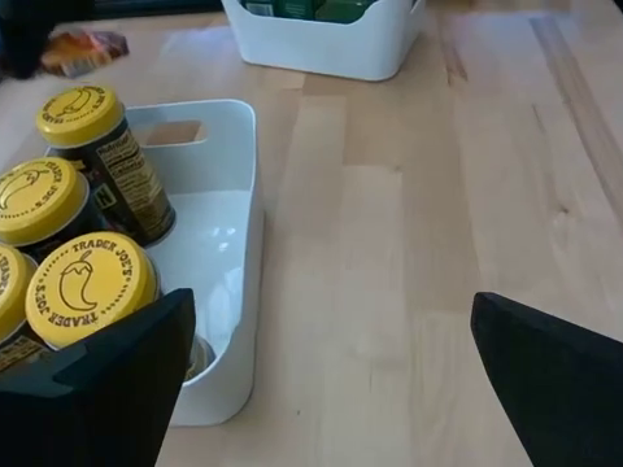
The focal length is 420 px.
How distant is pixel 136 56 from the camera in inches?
19.89

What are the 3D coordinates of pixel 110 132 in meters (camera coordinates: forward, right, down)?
(0.237, -0.117, -0.059)

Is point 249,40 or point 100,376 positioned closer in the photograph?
point 100,376

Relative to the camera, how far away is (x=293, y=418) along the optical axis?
228 mm

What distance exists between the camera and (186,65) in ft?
1.568

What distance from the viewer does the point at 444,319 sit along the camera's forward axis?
25.9cm

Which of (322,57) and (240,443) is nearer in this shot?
(240,443)

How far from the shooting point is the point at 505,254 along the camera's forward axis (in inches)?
11.25

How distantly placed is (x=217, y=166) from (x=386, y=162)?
5.37 inches

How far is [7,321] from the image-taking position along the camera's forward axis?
154mm

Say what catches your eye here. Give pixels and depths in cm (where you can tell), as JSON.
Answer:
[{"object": "jar lids", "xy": [79, 288], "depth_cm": 15.3}, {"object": "tray", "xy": [236, 222]}]

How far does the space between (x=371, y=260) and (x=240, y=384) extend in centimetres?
12.5

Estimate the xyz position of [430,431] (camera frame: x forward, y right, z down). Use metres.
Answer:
(0.221, 0.061, 0.103)

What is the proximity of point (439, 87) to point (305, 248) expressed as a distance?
225mm

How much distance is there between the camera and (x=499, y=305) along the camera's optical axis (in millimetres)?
97

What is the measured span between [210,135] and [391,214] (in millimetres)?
143

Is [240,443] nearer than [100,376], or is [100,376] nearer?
[100,376]

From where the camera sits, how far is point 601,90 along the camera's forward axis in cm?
39.0
